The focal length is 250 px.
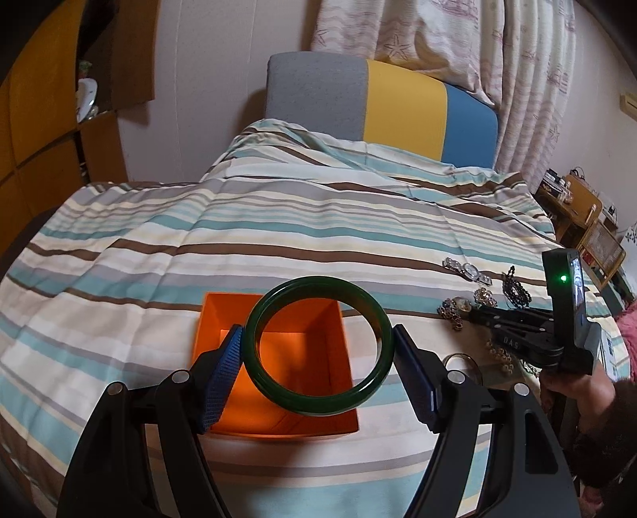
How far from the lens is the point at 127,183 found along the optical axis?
408 mm

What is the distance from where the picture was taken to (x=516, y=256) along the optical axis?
39.2cm

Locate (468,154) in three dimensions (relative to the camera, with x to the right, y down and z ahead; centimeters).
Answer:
(71.7, -53.9, 92.3)

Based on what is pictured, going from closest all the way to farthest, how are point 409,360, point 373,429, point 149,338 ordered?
1. point 409,360
2. point 373,429
3. point 149,338

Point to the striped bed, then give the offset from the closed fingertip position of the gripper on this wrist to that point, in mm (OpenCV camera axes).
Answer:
(239, 223), offset (-110, -95, 195)

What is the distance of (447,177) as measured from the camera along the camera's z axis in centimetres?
92.5

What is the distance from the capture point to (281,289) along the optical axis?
0.401 feet

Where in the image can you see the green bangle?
(318, 346)

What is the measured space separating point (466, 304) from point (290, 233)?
0.254 metres

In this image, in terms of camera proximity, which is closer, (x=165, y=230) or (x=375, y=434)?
(x=375, y=434)

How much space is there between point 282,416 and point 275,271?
15.8 centimetres

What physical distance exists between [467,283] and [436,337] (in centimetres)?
13.2

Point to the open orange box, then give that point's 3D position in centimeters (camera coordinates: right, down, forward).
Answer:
[278, 360], at (-3.3, 7.9, 19.6)

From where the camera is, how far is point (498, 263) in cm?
36.5

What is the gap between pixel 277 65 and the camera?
0.680 m

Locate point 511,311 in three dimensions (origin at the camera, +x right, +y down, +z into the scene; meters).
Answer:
(0.240, 0.055, 0.232)

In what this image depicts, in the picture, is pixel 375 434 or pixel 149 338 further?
pixel 149 338

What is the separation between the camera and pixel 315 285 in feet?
0.414

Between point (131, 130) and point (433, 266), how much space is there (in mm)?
1597

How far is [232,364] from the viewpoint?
0.096 metres
